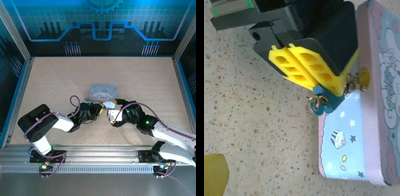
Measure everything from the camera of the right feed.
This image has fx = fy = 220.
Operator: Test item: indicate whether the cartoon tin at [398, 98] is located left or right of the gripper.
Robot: The answer is right.
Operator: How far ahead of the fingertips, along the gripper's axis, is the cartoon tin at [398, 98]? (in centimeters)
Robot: Around 12.0 cm to go.
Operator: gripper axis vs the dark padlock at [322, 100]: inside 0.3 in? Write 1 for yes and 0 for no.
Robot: 0
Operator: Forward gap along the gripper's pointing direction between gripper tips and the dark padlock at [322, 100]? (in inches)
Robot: About 3.1 in along the axis.
